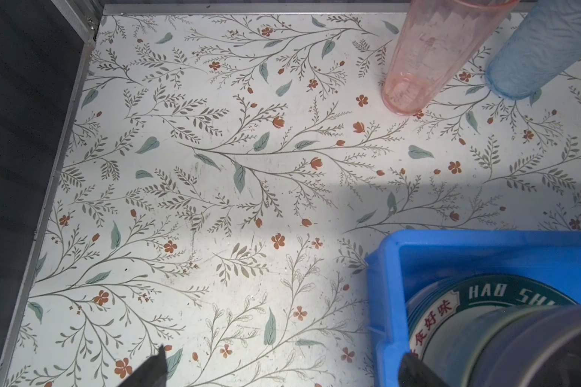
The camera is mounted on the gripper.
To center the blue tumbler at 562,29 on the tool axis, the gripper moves 288mm to the right and 139mm up.
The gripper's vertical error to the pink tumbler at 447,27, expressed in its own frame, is 133mm up.
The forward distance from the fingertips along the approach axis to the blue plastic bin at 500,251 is 108mm.
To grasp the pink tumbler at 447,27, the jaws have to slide right.
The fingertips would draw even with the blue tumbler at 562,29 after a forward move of 244mm.
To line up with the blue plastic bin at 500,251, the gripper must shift right.
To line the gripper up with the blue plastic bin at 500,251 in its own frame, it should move 179mm to the right and 21mm down.
